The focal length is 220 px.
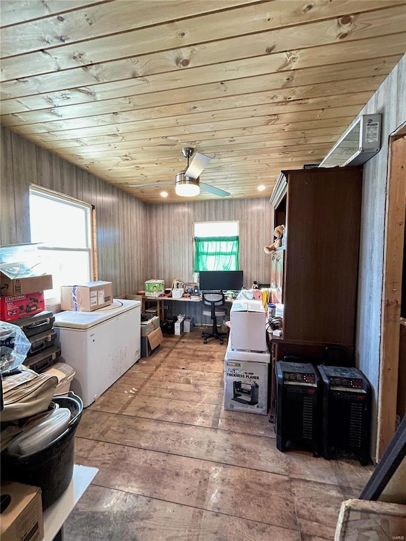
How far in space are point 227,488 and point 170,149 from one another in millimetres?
2900

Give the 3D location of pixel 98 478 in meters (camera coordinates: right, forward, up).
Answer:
(-0.71, 1.51, -1.41)

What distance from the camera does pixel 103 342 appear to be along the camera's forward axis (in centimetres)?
242

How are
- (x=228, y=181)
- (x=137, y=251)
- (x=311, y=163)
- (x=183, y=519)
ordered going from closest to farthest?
(x=183, y=519)
(x=311, y=163)
(x=228, y=181)
(x=137, y=251)

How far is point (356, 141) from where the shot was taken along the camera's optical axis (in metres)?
1.74

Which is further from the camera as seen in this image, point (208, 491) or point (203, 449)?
point (203, 449)

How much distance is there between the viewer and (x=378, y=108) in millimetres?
1532

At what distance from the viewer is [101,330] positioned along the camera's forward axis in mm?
2377

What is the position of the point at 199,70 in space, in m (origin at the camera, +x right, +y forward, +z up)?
(-0.02, 1.35, 1.21)

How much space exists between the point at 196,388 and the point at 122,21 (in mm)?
2993

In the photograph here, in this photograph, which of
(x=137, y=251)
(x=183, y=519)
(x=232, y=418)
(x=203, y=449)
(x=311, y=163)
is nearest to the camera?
(x=183, y=519)

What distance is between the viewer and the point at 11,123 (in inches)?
74.8

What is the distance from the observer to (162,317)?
4508 millimetres

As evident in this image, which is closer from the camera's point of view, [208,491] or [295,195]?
[208,491]

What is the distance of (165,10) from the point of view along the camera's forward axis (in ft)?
3.39

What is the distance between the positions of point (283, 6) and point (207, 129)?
40.5 inches

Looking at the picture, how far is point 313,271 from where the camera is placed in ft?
6.30

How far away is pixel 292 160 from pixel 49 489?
3.23 meters

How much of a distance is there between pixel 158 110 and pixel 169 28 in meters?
0.65

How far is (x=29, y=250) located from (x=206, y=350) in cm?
273

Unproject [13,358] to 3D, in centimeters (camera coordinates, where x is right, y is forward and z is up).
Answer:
(-103, 121, -48)

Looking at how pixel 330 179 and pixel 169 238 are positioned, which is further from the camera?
pixel 169 238

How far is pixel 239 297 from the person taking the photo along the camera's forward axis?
2881mm
